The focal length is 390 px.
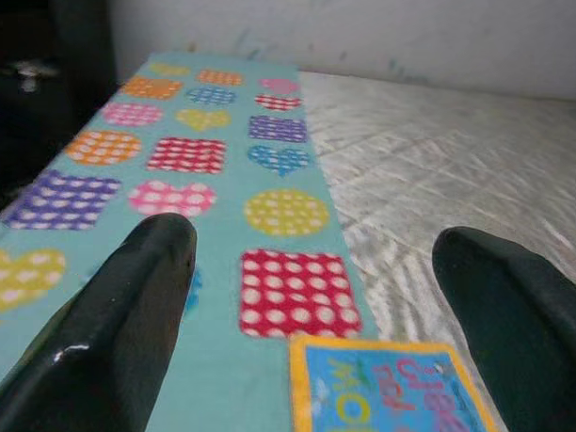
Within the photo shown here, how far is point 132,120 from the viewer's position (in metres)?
0.801

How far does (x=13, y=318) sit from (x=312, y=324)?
30.6cm

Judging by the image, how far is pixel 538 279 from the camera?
0.069 m

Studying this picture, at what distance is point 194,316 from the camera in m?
0.411

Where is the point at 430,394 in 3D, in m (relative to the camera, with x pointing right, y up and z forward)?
(0.137, -0.171, 0.365)

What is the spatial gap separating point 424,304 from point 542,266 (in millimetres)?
430

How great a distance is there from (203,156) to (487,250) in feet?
2.210

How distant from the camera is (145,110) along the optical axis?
85.0cm

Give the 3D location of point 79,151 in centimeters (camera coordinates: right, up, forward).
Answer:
(-36.7, 11.5, 67.4)

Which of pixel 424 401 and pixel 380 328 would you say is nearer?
pixel 424 401

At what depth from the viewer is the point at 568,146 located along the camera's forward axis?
1.038 meters

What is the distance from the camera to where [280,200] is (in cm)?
62.5

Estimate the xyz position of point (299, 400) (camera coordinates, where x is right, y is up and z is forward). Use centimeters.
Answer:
(1.1, -16.4, 34.0)

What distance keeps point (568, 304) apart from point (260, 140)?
0.771 meters

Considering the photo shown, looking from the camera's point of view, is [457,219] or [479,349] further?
[457,219]

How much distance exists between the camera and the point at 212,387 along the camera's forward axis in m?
0.346

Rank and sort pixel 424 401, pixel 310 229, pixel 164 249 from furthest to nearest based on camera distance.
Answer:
pixel 310 229 → pixel 424 401 → pixel 164 249

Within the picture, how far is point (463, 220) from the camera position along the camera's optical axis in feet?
2.115

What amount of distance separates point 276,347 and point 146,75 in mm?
899

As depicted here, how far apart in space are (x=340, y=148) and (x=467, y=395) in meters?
0.568

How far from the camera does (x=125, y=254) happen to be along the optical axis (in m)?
0.076

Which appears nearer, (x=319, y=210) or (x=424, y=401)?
(x=424, y=401)

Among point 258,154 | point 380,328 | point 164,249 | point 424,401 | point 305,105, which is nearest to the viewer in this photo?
point 164,249
